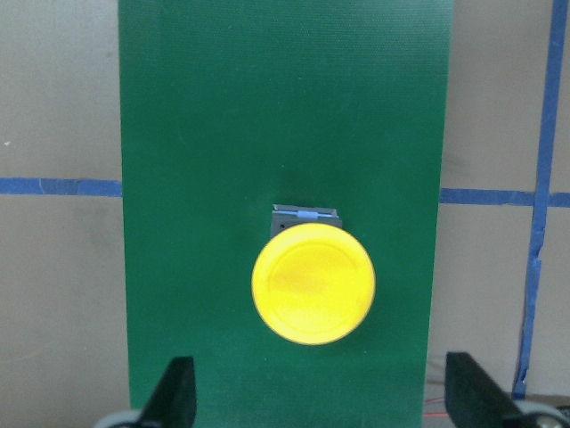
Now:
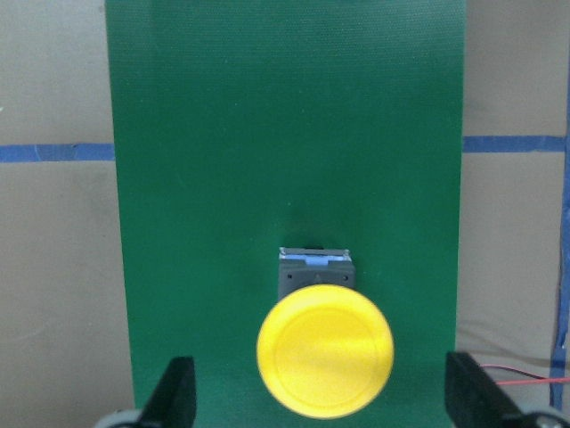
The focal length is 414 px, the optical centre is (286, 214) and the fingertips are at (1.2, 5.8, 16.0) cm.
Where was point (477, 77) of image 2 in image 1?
[457, 134]
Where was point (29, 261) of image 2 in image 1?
[28, 288]
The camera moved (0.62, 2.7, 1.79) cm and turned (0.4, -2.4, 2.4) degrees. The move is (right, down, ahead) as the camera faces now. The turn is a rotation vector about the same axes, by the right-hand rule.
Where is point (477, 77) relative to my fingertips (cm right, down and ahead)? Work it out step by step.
Same point in image 1: (457, 134)
Lens distortion: small
Corrected for the turn = (457, 134) rotated by (-0.4, 2.4, -2.4) degrees = (474, 128)
Shift in y = 128 − 77 = 51 px
Pixels from centre = 128 − 214 = -86 px
Depth = (focal length × move down − pixels from centre × move ahead) / shift = (414 × 2.7 − (-86) × 1.79) / 51 = (1117.8 − (-153.94)) / 51 = 1271.74 / 51 = 24.9 cm
Right of the camera = (x − centre x) × depth / focal length = (477 − 286) × 24.9 / 414 = 11.5 cm
Down from the camera = (y − centre y) × depth / focal length = (77 − 214) × 24.9 / 414 = -8.2 cm
From the fingertips = (right, down, depth) − fingertips = (11.5, -8.2, 24.9) − (1.2, 5.8, 16.0) = (10.3, -14.0, 8.9) cm
Between the fingers? no
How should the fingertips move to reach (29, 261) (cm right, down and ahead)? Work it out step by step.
Same point in image 1: (28, 288)
Lens distortion: small
Corrected for the turn = (28, 288) rotated by (-0.4, 2.4, -2.4) degrees = (54, 299)
Shift in y = 299 − 261 = 38 px
Pixels from centre = 299 − 214 = 85 px
Depth = (focal length × move down − pixels from centre × move ahead) / shift = (414 × 2.7 − 85 × 1.79) / 38 = (1117.8 − 152.15) / 38 = 965.65 / 38 = 25.4 cm
Right of the camera = (x − centre x) × depth / focal length = (29 − 286) × 25.4 / 414 = -15.8 cm
Down from the camera = (y − centre y) × depth / focal length = (261 − 214) × 25.4 / 414 = 2.9 cm
From the fingertips = (right, down, depth) − fingertips = (-15.8, 2.9, 25.4) − (1.2, 5.8, 16.0) = (-17.0, -2.9, 9.4) cm
Between the fingers? no
